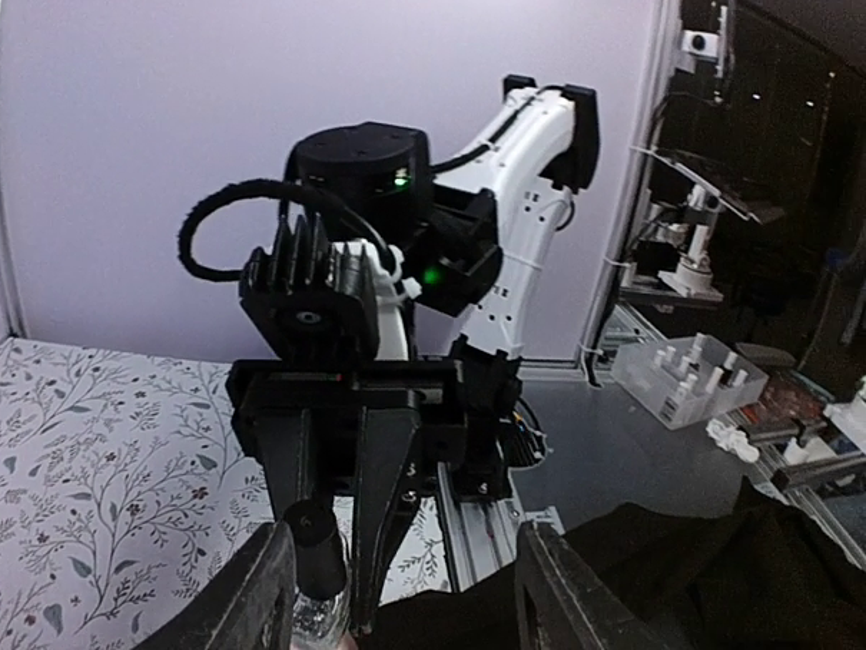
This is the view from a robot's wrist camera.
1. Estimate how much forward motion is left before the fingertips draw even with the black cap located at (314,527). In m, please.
0.014 m
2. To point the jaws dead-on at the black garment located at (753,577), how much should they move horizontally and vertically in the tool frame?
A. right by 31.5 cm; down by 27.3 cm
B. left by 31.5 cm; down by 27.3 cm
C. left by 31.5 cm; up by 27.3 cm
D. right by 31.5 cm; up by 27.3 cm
A.
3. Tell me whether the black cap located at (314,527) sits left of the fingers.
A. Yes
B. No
A.
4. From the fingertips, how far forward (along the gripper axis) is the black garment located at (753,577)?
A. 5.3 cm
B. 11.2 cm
B.
